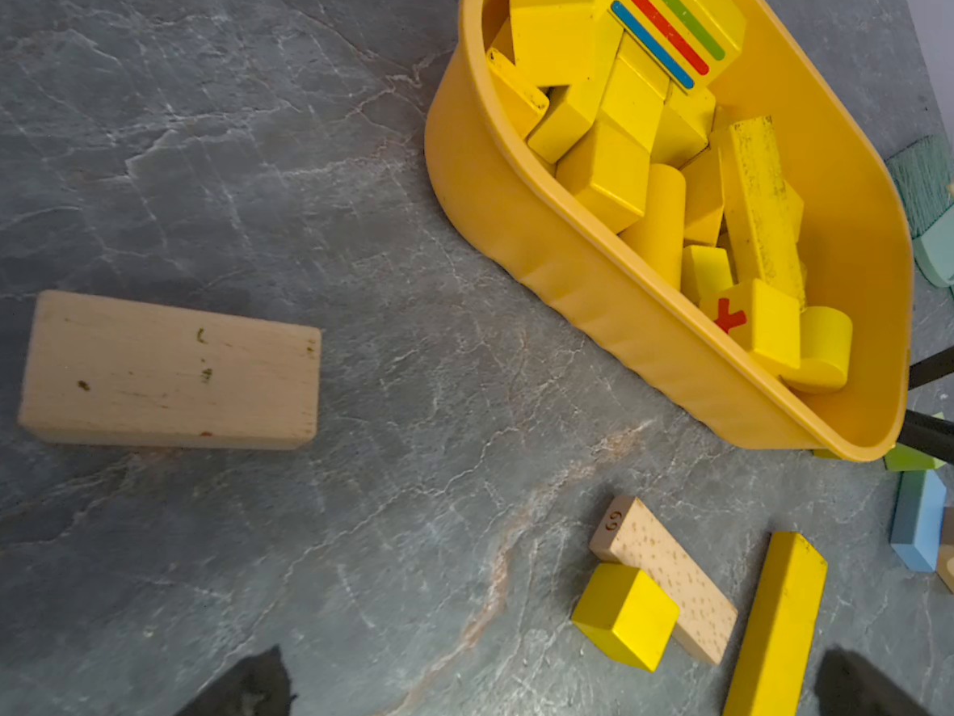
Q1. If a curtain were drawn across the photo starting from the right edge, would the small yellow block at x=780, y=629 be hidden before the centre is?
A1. Yes

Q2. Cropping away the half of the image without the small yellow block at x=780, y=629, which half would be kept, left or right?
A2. Right

